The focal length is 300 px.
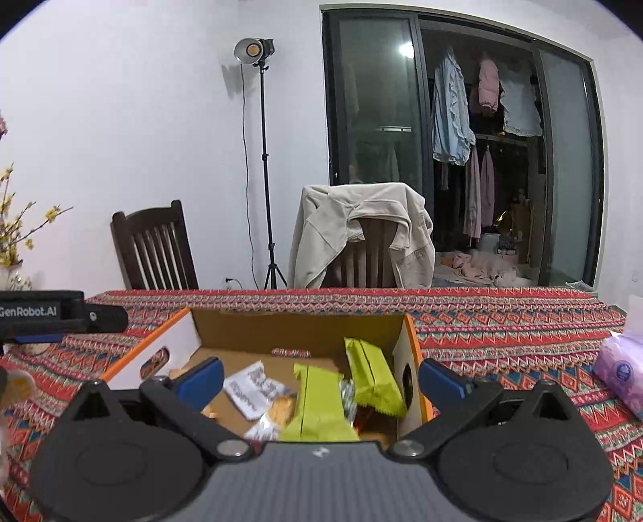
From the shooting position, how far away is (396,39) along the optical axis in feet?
4.879

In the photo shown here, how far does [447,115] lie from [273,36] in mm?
1496

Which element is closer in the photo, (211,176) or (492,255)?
(211,176)

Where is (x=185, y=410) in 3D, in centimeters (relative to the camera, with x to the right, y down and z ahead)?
(-3.6, 3.1, 6.8)

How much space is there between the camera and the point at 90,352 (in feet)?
1.369

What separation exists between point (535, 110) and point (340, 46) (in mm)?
1993

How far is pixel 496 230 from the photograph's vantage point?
318.9cm

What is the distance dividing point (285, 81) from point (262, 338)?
1.778m

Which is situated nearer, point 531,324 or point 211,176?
point 531,324

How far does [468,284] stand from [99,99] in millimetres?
3128

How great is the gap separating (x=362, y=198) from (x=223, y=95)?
43.65 inches

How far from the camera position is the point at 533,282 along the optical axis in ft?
7.652

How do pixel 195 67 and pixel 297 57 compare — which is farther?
pixel 297 57

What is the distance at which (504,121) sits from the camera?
2.080m

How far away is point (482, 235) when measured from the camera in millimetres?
3138

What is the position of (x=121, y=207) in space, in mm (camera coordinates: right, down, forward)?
(-669, -276, 805)

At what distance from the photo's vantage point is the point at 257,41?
125.6 cm

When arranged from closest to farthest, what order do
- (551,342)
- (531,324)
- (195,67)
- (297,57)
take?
1. (551,342)
2. (531,324)
3. (195,67)
4. (297,57)

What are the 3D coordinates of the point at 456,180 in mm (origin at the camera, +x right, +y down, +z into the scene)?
(1437, -1169, 2816)

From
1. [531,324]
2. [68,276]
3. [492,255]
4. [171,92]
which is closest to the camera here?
[531,324]

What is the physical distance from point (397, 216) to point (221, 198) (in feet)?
3.101

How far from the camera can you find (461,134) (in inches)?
79.75

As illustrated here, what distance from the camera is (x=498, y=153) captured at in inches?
106.84
